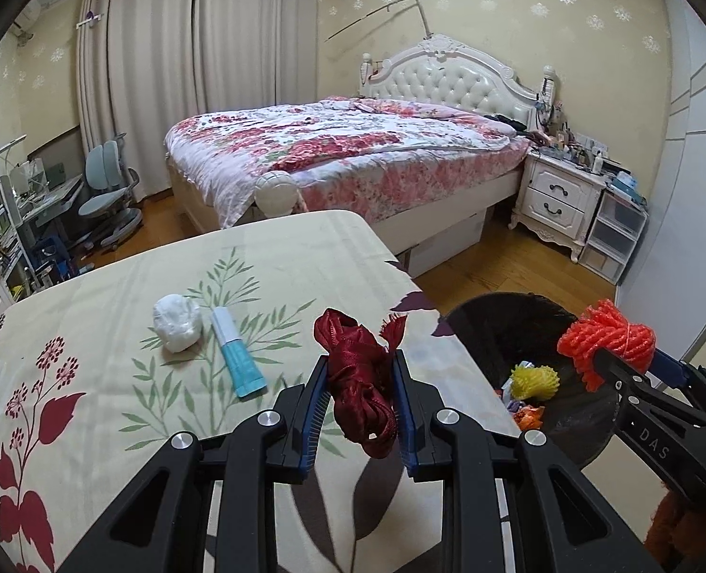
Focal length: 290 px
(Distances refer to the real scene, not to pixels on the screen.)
- How far do you reckon the spot at (116, 219) is from the spot at (356, 45)?
- That's roughly 2.90 meters.
- Please tell me the depth of the spot at (116, 219) as seen from the camera.
- Estimated at 1.78 meters.
- In the actual world, the spot at (545, 262) is how far from the spot at (396, 414)?
- Around 1.77 meters, point to point.
- Estimate depth: the spot at (377, 59).
- Approximately 2.29 meters.
- How far into the scene is the spot at (545, 262), counting from the camera?
- Close to 1.45 meters.
